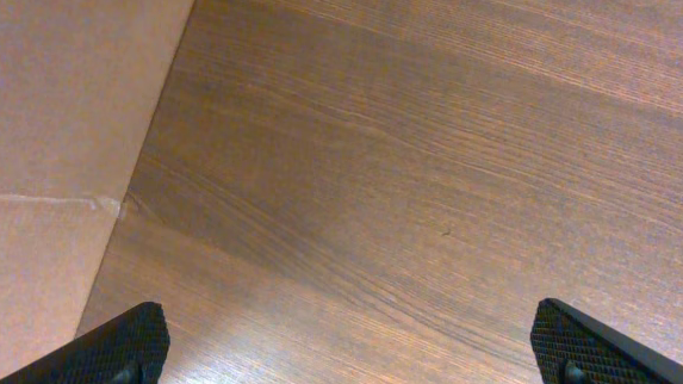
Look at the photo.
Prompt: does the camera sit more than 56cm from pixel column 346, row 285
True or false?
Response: False

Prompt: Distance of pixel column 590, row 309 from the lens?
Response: About 34.5cm

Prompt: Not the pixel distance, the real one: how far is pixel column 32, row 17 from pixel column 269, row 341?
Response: About 35.7cm

